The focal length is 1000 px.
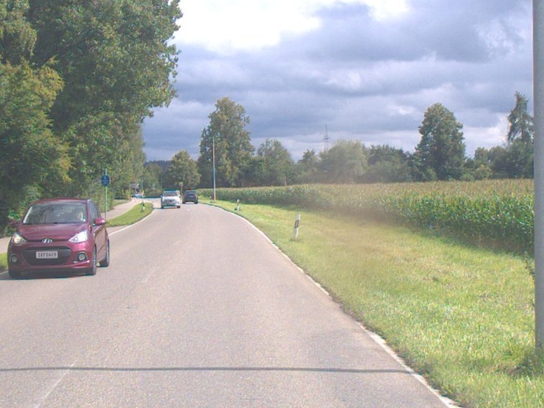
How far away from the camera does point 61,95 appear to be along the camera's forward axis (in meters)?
56.5

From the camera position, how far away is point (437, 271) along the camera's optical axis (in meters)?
21.6

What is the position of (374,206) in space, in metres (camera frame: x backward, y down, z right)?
(-55.32, 0.15, 5.65)

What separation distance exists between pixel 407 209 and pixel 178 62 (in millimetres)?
20287

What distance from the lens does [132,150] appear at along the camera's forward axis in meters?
64.3

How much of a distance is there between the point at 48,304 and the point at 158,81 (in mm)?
46064

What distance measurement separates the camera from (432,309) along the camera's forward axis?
1345 cm

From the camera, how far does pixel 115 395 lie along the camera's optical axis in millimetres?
7714

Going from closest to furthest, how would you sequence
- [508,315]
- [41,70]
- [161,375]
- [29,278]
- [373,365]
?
[161,375] < [373,365] < [508,315] < [29,278] < [41,70]

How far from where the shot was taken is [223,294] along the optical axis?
15.4 m

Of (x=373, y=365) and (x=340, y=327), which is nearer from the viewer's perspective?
(x=373, y=365)

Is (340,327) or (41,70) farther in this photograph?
(41,70)

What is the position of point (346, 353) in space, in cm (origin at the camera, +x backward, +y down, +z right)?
(-981, 139, 72)

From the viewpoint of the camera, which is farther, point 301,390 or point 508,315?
point 508,315

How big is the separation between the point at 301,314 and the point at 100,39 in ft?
144

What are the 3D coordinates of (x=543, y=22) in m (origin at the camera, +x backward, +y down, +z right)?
(-8.91, -1.53, 2.39)

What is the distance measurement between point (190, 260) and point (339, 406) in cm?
1651

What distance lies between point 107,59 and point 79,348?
152 feet

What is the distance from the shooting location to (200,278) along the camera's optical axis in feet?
60.7

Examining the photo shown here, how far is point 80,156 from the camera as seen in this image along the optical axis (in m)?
58.6

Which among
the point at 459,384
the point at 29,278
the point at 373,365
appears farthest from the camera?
the point at 29,278

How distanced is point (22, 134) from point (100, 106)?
12638mm

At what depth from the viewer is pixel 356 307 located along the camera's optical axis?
1356cm
